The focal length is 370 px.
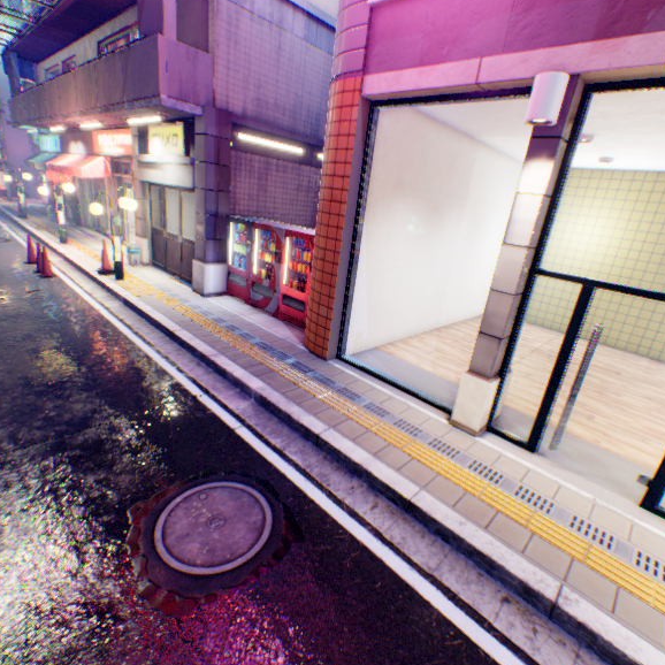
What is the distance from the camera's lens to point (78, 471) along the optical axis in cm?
391

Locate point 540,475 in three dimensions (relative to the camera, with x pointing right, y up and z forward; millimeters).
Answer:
(2492, -1716, 4375)

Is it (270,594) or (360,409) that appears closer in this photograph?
(270,594)

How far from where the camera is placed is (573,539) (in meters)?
3.53

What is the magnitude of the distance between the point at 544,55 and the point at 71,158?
1843 centimetres

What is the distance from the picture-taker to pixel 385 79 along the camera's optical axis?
5054mm

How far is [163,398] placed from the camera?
5369mm

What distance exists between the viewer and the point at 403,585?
313 centimetres

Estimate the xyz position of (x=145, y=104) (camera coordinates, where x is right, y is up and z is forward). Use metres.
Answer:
(-4.17, 5.10, 8.29)

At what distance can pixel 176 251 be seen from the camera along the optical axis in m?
10.9

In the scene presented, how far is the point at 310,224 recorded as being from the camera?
38.0 feet

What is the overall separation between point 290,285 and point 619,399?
6823mm

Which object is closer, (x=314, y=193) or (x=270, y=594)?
(x=270, y=594)

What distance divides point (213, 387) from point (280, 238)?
12.3 ft

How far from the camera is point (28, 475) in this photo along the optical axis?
3.77m

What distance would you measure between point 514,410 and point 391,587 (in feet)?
12.5

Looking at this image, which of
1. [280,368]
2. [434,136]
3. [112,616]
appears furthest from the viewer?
[434,136]

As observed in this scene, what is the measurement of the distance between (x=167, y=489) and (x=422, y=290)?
657cm

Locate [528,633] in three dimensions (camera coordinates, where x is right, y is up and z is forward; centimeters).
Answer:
(153, -235, 285)

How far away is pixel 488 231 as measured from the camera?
1007cm

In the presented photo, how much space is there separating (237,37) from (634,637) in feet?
37.5

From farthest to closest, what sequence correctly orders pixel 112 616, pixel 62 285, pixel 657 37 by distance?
1. pixel 62 285
2. pixel 657 37
3. pixel 112 616

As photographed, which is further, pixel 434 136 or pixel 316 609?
pixel 434 136
